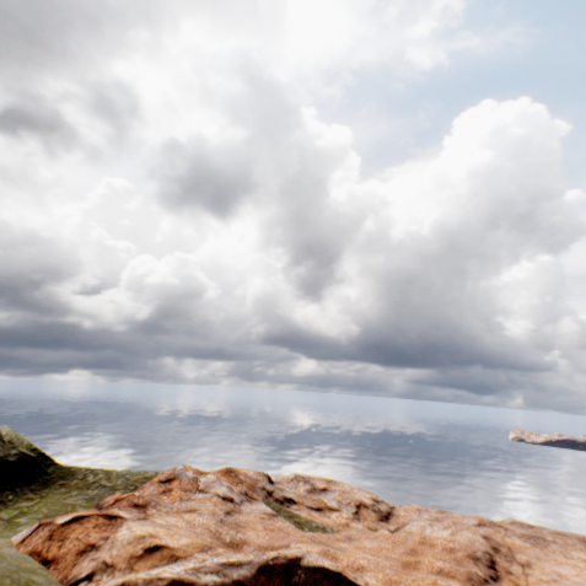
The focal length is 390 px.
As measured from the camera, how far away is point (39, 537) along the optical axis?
60.2 ft

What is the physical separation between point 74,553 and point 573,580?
3763 cm

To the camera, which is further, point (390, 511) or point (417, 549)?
point (390, 511)

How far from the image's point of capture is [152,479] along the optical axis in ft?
95.0

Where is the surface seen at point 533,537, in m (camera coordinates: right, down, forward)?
(24.54, 25.43, 39.58)

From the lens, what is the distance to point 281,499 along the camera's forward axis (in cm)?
3458

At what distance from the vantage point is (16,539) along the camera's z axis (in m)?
19.4

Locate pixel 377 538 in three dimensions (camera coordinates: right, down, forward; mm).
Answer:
(7067, 20914, 32404)

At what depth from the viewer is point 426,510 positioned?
4660 centimetres

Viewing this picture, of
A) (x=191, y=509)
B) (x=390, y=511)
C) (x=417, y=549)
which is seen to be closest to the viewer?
(x=191, y=509)

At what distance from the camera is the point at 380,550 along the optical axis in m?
29.8

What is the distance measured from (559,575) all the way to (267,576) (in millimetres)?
30922

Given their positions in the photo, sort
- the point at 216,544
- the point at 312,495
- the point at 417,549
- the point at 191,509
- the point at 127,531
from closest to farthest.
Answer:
the point at 127,531 → the point at 216,544 → the point at 191,509 → the point at 417,549 → the point at 312,495

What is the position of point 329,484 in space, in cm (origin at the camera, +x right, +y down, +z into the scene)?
(410, 2190, 4336)

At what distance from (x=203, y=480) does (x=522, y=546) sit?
31.1 meters

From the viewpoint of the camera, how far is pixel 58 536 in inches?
714

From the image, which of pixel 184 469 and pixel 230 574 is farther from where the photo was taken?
pixel 184 469

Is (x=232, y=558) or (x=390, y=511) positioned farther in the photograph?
(x=390, y=511)

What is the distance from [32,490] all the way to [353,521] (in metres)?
26.8

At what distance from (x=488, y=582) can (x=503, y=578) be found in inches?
145

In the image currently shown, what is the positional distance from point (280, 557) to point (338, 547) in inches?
541

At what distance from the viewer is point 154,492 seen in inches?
1067

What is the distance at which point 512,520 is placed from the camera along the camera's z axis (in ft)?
147
